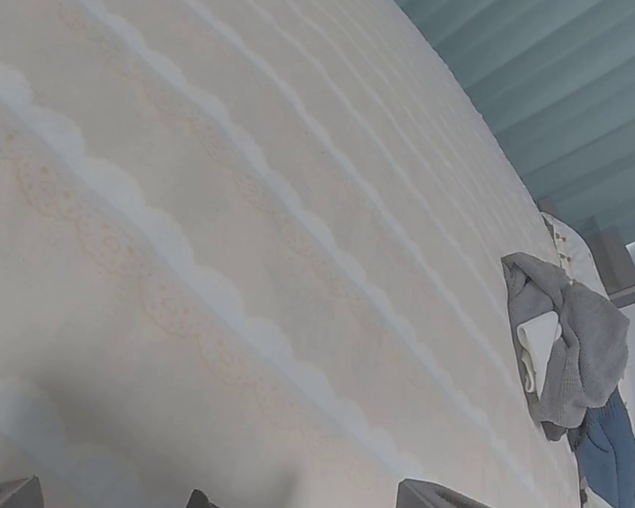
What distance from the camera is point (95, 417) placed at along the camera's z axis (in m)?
0.090

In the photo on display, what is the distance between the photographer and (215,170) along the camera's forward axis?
16.8 centimetres

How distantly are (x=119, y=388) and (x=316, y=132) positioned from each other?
8.05 inches

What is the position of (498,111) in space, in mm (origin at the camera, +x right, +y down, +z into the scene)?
(678, -522, 1390)

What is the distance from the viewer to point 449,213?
0.403 metres

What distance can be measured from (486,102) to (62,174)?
60.92 inches

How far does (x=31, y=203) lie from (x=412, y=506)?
0.140 metres

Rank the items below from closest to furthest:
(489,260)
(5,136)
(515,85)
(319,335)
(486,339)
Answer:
1. (5,136)
2. (319,335)
3. (486,339)
4. (489,260)
5. (515,85)

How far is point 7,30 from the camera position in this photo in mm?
114

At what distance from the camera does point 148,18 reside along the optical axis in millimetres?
180

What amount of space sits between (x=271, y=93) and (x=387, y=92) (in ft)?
0.777

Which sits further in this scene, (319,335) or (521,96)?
(521,96)

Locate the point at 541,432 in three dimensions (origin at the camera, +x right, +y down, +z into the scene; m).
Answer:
(0.280, 0.201, 0.421)

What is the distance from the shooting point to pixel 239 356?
0.138 m

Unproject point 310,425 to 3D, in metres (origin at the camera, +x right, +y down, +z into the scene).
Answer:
(-0.001, 0.070, 0.151)

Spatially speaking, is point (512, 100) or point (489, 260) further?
point (512, 100)

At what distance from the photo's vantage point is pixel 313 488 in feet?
0.455

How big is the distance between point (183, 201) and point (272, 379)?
0.258 feet

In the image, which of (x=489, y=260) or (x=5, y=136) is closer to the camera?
(x=5, y=136)

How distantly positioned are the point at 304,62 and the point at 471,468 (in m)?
0.322

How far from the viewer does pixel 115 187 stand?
0.412 ft

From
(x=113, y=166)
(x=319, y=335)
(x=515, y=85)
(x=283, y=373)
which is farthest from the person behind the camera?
(x=515, y=85)

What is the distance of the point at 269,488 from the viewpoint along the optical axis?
124mm
